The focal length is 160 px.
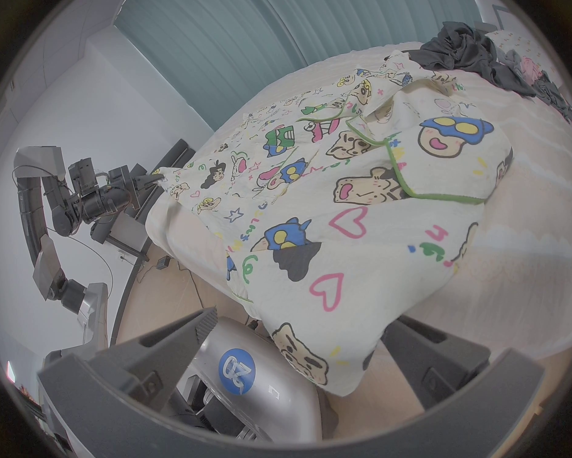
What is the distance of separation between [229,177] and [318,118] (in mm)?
156

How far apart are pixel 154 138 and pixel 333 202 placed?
8.616ft

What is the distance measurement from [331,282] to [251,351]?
24.7cm

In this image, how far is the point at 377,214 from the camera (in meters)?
0.08

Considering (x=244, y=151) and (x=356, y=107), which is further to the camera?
(x=244, y=151)

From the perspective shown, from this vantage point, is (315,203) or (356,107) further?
(356,107)

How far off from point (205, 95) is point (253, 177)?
2392 mm

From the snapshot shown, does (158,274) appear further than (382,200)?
Yes

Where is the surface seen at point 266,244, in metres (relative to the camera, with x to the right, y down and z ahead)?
(-0.015, 0.012, 0.122)

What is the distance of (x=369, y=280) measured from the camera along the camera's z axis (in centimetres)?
7.0

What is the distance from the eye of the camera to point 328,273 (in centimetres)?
8.4

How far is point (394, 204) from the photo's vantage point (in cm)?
8.0

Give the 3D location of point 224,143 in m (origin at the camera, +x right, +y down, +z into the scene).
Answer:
(-0.185, -0.255, 0.418)

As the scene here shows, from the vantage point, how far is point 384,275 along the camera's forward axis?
66mm

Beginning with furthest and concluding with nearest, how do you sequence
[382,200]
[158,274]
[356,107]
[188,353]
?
1. [158,274]
2. [356,107]
3. [382,200]
4. [188,353]

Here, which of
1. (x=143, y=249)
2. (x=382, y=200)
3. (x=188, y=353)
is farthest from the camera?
(x=143, y=249)

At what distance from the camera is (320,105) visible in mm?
238

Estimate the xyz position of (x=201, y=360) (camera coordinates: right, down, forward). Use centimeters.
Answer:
(-17.9, 27.8, 24.6)

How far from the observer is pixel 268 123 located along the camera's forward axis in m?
0.30

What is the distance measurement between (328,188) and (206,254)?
163 millimetres

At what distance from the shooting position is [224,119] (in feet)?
6.16

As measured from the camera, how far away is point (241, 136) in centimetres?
34.7
